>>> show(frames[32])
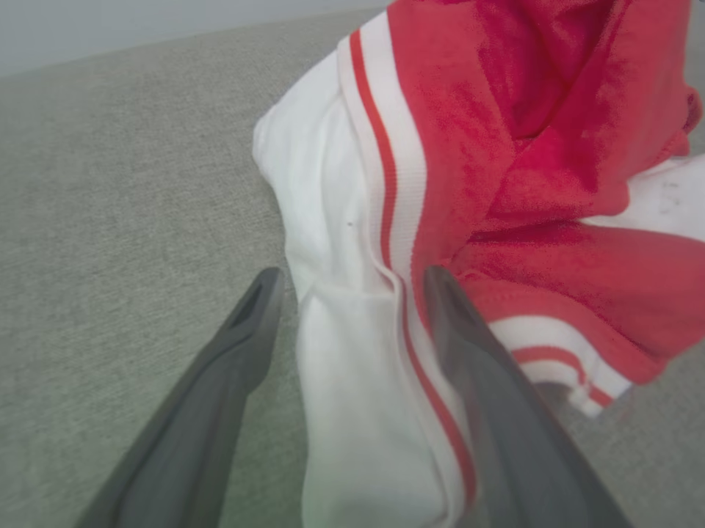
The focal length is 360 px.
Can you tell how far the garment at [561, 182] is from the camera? About 0.10 m.
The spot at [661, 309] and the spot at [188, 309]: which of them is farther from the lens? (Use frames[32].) Probably the spot at [188, 309].
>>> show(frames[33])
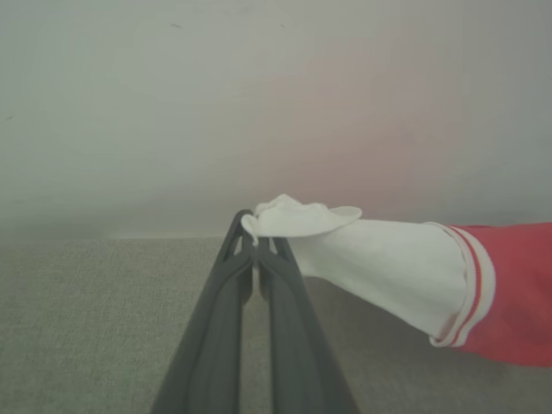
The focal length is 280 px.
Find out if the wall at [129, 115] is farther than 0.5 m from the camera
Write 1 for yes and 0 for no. 0
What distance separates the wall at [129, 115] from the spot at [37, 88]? Best guess: 0.09 m.
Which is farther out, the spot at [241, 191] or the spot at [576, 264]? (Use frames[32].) I'd go with the spot at [241, 191].
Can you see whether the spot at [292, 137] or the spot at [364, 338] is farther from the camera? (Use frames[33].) The spot at [292, 137] lies farther out.
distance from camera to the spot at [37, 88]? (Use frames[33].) I'd say 0.27 m.
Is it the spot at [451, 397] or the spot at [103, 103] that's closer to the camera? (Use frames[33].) The spot at [451, 397], by the look of it.
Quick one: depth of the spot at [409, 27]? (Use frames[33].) That's 0.30 m.
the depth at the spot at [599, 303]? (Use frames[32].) I'd estimate 0.10 m.
